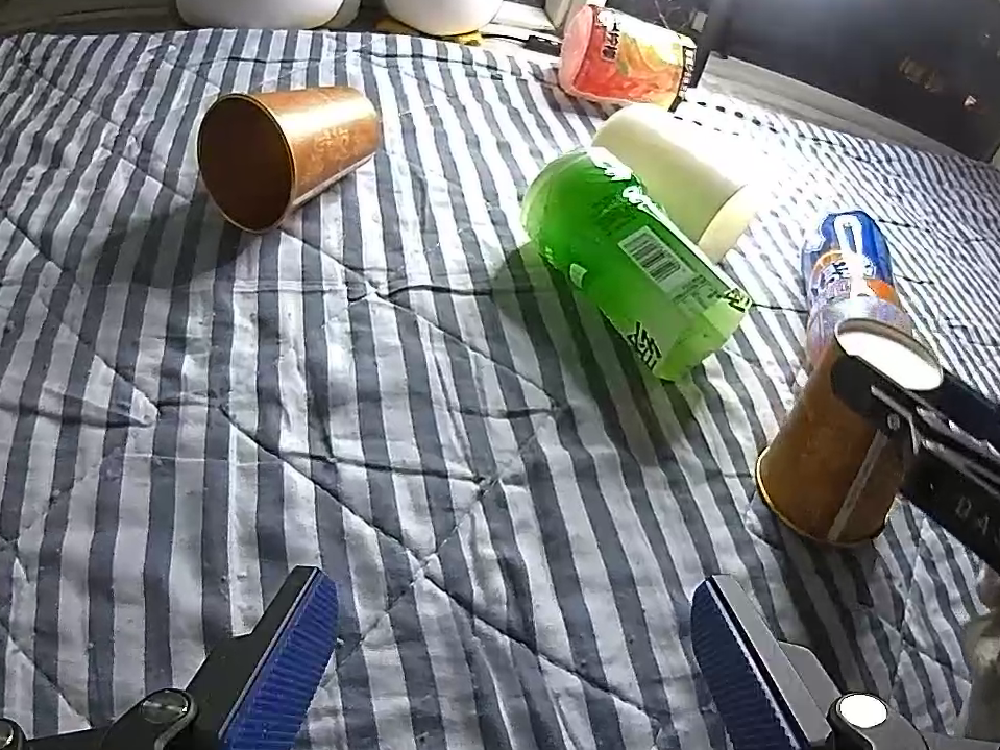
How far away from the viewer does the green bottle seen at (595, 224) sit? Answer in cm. 30.7 centimetres.
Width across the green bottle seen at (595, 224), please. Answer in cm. 5.5 centimetres.
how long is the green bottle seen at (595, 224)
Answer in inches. 5.0 inches.
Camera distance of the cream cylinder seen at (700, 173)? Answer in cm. 34.5 centimetres.
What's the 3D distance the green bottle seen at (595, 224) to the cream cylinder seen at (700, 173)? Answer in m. 0.090 metres.
